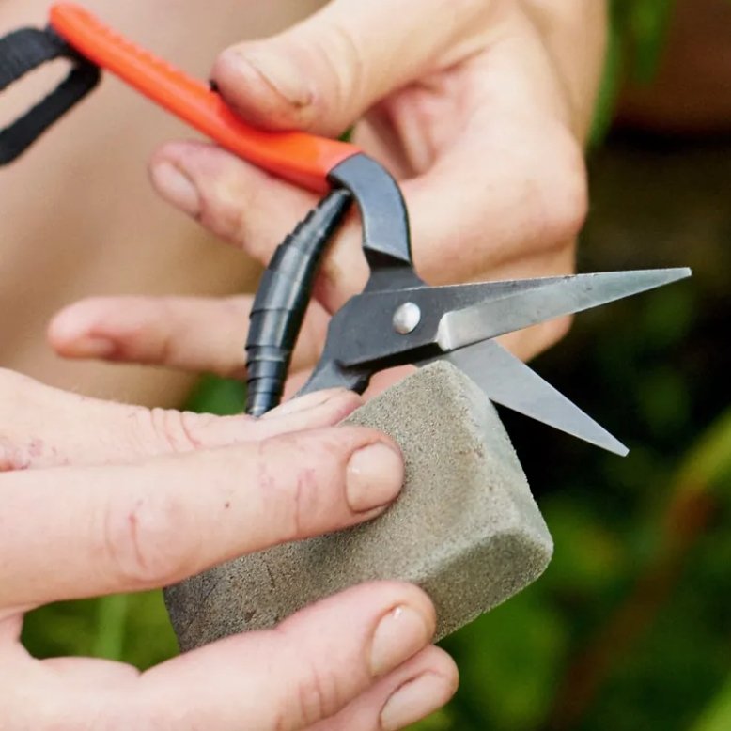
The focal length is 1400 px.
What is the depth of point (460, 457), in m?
0.263
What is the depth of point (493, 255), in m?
0.356
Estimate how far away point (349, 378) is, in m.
0.308
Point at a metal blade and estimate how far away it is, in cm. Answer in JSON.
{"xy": [546, 303], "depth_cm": 28.1}
